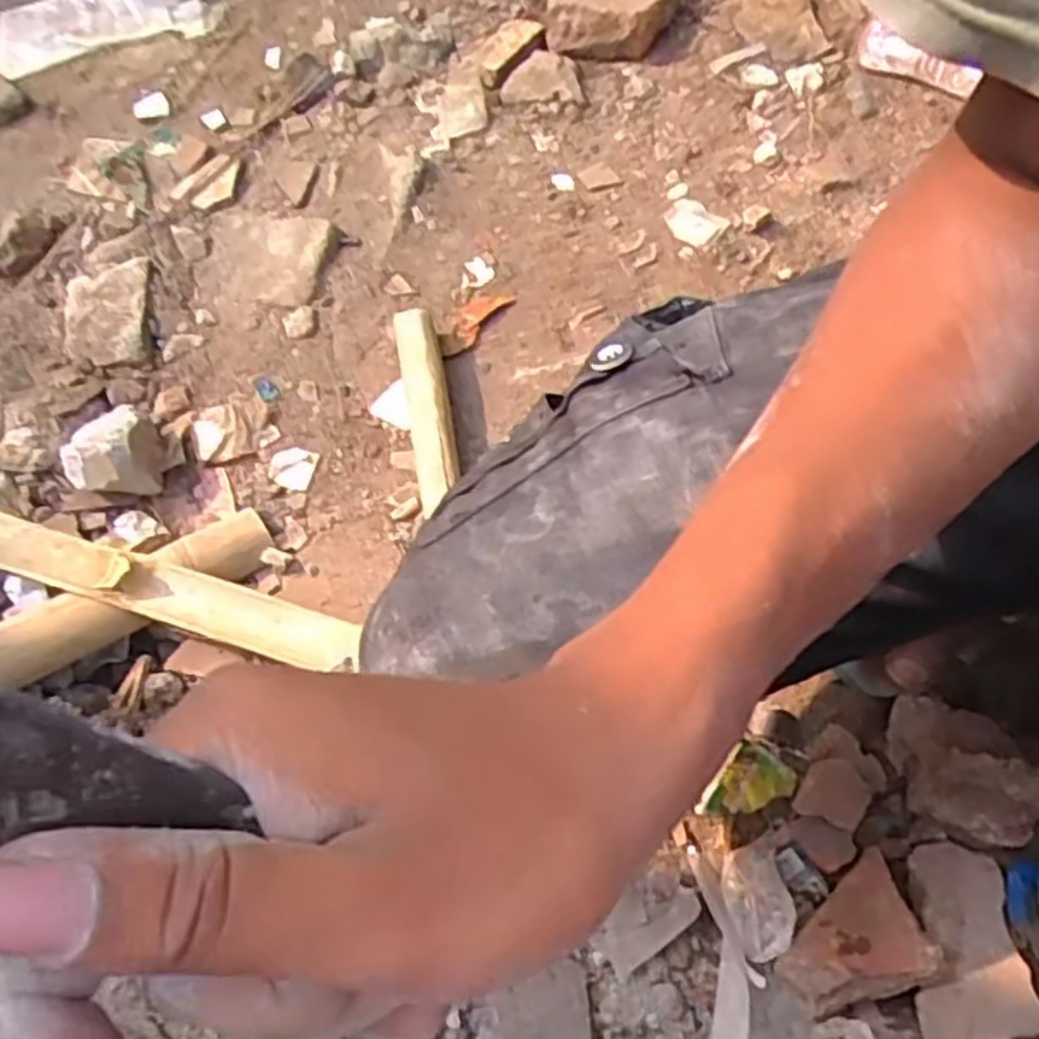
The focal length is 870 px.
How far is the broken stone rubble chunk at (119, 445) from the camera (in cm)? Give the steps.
Edge pixels: (59, 451), (165, 451)
Physical size ≈ 8.5 cm
Size in pixels = 165 - 59 = 106 px
Depth = focal length * physical size / size in pixels = 870 * 8.5 / 106 = 69.8 cm
